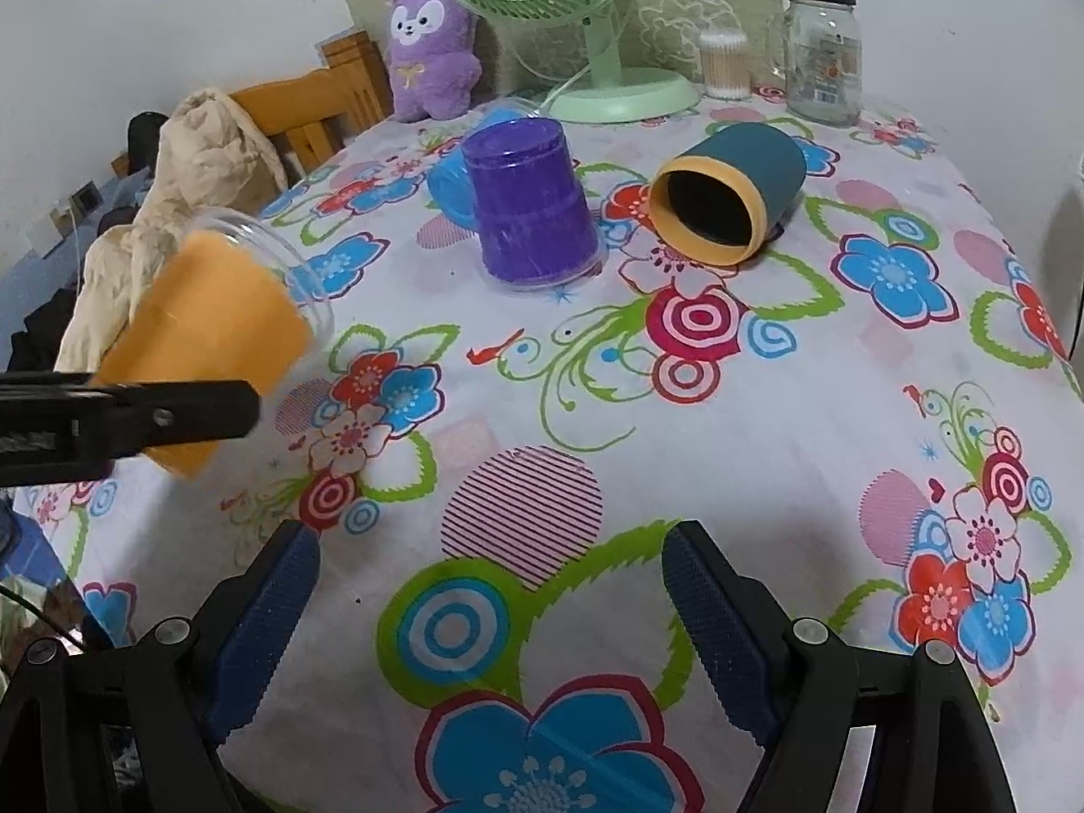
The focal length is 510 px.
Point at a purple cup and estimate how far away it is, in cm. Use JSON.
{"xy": [531, 205], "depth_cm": 23.4}
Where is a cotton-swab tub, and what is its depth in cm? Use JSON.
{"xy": [724, 66], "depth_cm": 41.3}
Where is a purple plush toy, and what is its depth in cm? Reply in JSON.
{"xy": [429, 50], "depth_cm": 51.4}
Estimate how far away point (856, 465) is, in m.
0.15
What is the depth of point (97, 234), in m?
0.89
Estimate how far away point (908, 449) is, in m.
0.15
